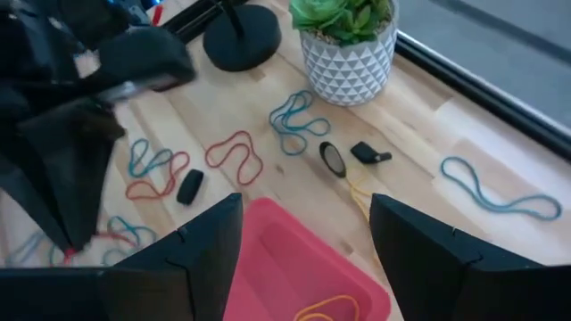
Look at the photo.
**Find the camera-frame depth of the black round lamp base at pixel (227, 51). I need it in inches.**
21

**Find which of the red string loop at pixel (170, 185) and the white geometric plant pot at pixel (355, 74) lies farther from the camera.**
red string loop

